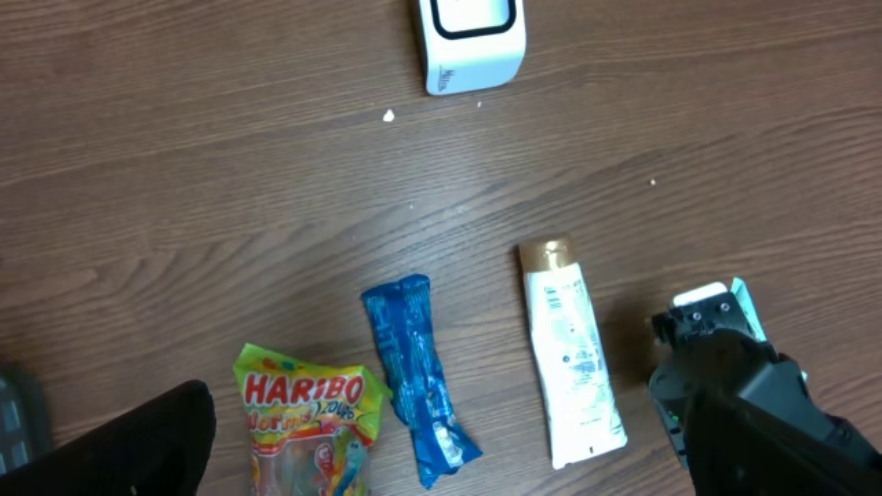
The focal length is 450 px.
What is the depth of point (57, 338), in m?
0.375
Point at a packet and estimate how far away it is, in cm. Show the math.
Location: (313, 404)
Edge pixels: (246, 418), (372, 443)
Apparent size = √((372 − 246)² + (443 − 418)²) = 128 px
Actual size ≈ 10.3 cm
Depth = focal length × actual size ÷ apparent size = 450 × 10.3 ÷ 128 = 36.2 cm
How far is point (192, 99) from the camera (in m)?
0.403
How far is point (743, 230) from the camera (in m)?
0.468
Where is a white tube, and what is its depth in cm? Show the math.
Location: (586, 427)
Edge pixels: (553, 237), (590, 456)
Apparent size = √((590 − 553)² + (456 − 237)²) = 222 px
Actual size ≈ 21.0 cm
Depth = focal length × actual size ÷ apparent size = 450 × 21.0 ÷ 222 = 42.6 cm
